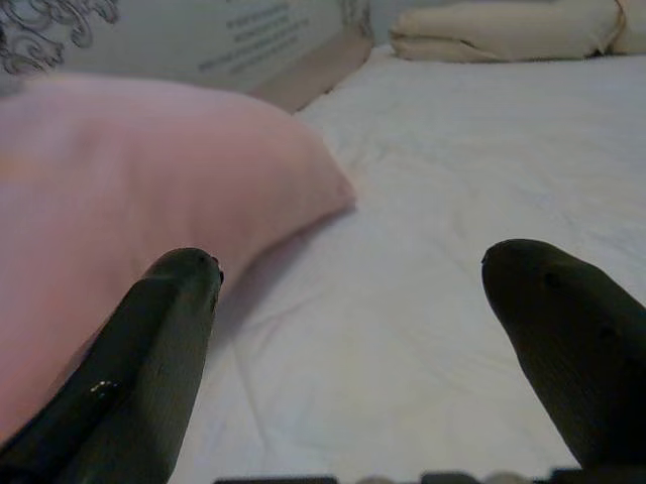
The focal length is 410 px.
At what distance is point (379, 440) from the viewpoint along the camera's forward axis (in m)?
0.235

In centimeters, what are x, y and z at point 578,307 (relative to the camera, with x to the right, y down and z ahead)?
(4.4, 1.2, 7.1)

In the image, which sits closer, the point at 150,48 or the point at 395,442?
the point at 395,442

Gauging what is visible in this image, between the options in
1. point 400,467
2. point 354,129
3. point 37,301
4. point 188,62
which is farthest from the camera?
point 354,129

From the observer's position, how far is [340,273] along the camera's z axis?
36.1 centimetres

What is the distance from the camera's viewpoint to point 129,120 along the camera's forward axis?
0.865ft

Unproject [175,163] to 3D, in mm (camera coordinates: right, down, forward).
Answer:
(-93, -48, 259)

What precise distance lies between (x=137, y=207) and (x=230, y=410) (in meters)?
0.135

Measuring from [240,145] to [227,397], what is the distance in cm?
17.3

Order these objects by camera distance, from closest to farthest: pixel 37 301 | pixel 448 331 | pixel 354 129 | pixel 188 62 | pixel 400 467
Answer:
1. pixel 37 301
2. pixel 400 467
3. pixel 448 331
4. pixel 188 62
5. pixel 354 129

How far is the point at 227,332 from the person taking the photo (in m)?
0.309

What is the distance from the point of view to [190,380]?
82 millimetres

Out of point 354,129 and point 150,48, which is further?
point 354,129

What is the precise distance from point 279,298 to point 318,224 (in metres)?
0.116

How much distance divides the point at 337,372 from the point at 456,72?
0.845 meters

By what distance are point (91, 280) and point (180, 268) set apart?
13.8 cm

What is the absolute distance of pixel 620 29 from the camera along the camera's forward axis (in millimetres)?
906

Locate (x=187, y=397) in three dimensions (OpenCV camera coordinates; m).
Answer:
(-0.026, 0.031, 0.080)

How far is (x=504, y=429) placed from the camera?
0.236 m

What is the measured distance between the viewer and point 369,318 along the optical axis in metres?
0.314

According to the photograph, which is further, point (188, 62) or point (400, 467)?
point (188, 62)

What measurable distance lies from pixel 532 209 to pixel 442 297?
17.9 centimetres

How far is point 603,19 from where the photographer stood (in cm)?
89.8
